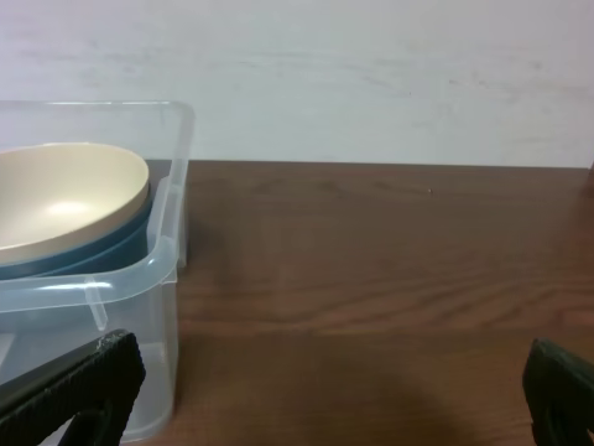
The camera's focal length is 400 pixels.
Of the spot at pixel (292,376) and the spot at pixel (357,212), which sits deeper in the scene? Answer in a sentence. Looking at the spot at pixel (292,376) and the spot at pixel (357,212), the one further back is the spot at pixel (357,212).
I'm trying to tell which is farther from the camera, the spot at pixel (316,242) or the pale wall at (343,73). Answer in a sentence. Of the pair the spot at pixel (316,242) and the pale wall at (343,73), the one farther out is the pale wall at (343,73).
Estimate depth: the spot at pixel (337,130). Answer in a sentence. The spot at pixel (337,130) appears at a camera distance of 58.9 cm.
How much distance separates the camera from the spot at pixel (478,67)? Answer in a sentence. The camera sees the spot at pixel (478,67) at a depth of 54.5 cm.
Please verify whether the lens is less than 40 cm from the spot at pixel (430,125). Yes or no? no
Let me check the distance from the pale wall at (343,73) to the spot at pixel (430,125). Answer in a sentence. The segment joining the pale wall at (343,73) and the spot at pixel (430,125) has a length of 15.5 cm.
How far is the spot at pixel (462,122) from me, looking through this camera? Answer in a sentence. From where the picture was taken, the spot at pixel (462,122) is about 58.7 cm away.
